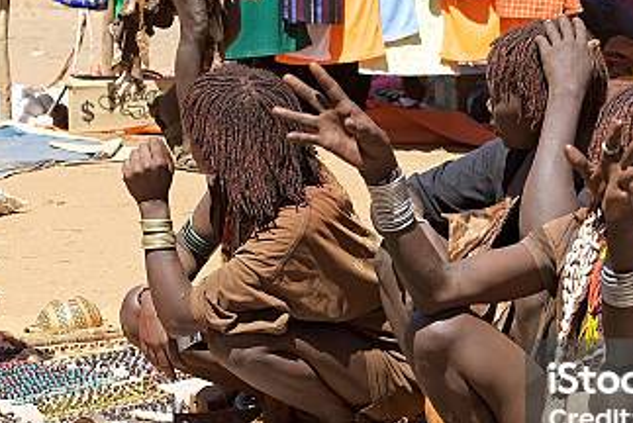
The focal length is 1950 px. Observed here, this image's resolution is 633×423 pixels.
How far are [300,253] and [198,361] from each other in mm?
504

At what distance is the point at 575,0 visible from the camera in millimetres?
10538

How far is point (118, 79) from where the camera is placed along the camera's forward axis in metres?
11.0

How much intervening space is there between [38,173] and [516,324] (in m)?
5.72

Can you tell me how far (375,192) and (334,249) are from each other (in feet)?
3.22

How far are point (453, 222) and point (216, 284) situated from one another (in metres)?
0.68

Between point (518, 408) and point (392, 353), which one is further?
point (392, 353)

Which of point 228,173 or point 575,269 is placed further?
point 228,173

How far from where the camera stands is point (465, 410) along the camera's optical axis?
4.33 meters

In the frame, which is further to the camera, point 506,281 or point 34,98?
point 34,98

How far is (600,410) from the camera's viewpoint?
3.97 meters

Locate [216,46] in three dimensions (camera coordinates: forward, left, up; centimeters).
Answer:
(956, 48, 80)

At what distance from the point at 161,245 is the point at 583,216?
1375 mm

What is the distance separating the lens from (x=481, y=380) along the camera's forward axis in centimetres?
427

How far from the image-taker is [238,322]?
5156mm

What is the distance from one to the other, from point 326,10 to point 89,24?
440 centimetres

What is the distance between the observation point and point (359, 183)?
9.52 meters

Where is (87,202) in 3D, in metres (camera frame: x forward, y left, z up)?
(9.28, 1.08, 0.04)

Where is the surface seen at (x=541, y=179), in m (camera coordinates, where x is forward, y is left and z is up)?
(4.63, -0.54, 0.08)

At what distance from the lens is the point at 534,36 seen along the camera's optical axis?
4824mm

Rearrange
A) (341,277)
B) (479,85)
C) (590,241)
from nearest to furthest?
(590,241) → (341,277) → (479,85)

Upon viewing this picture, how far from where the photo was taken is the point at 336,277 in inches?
203

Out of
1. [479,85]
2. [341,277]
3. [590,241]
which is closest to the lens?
[590,241]
